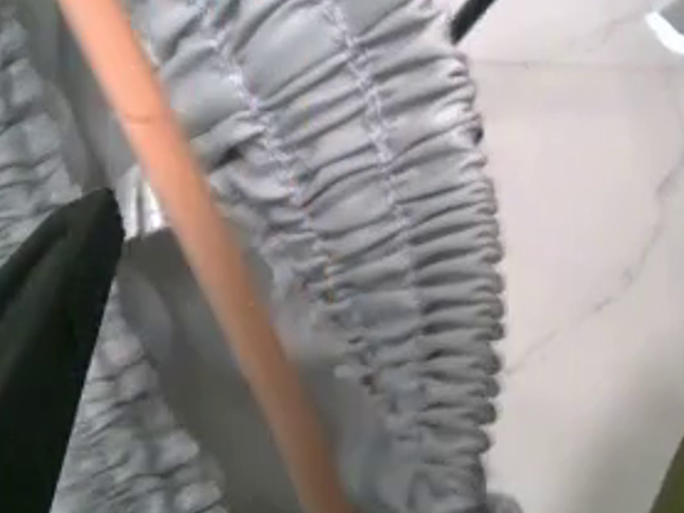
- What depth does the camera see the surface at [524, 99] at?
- 137 cm.
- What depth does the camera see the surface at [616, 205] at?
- 137 cm.
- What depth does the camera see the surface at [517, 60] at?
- 139 cm.
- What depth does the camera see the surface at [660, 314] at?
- 134 cm.
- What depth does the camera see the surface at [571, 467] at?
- 122 cm.
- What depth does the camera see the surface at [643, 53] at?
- 149 cm.
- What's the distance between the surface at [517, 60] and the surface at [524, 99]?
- 8 cm.
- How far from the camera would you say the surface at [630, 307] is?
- 133 cm.
